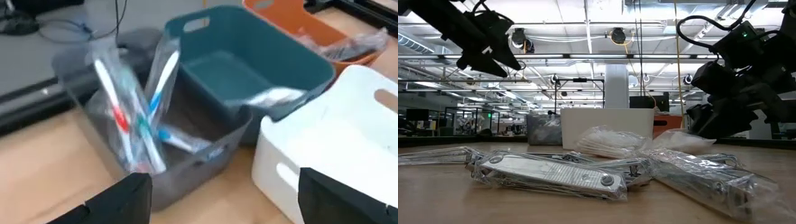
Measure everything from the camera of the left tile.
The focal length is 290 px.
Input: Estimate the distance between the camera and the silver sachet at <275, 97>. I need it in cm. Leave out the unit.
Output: 33.4
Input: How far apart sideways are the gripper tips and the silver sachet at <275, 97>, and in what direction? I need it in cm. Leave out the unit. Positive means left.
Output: -7.8
